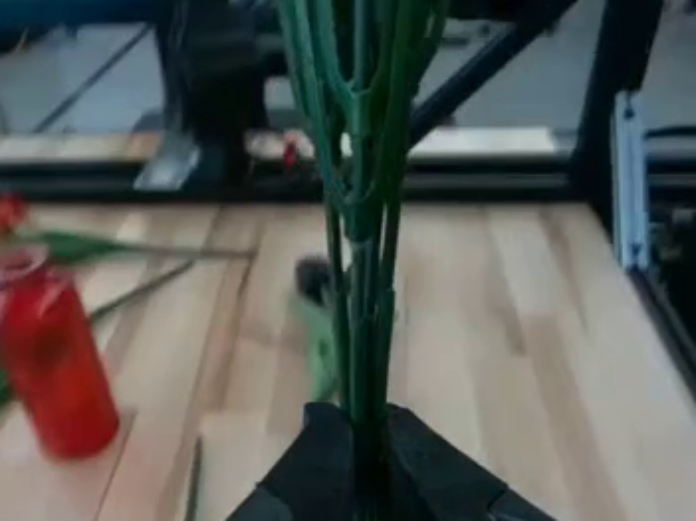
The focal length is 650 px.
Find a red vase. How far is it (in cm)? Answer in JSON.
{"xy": [32, 308], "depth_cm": 34.1}
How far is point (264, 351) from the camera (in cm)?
47.0
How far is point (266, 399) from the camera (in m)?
0.433
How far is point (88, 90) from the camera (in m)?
3.300
